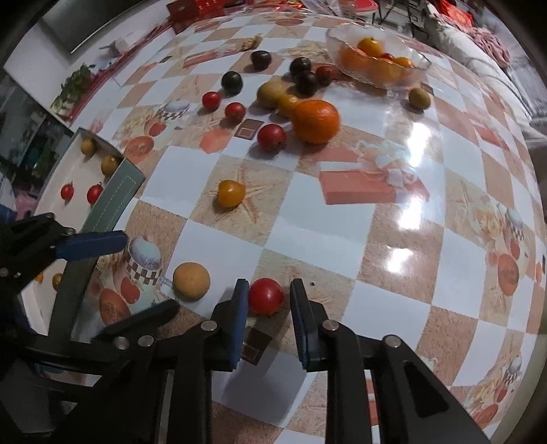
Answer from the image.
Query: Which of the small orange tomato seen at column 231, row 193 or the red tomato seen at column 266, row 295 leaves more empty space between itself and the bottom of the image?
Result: the small orange tomato
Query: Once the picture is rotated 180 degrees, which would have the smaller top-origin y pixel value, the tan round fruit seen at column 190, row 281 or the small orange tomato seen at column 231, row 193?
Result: the tan round fruit
